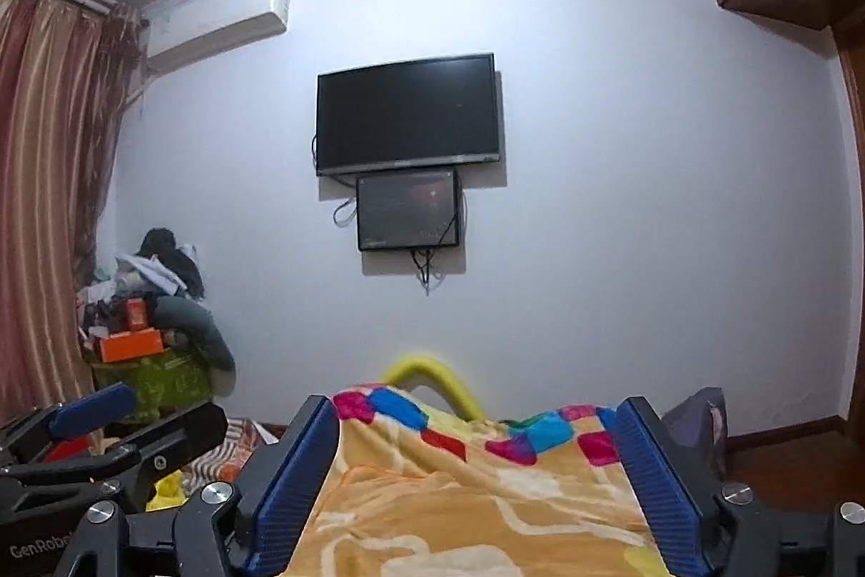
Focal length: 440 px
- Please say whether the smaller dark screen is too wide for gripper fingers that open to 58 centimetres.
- no
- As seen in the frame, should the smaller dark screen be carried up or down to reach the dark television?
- up
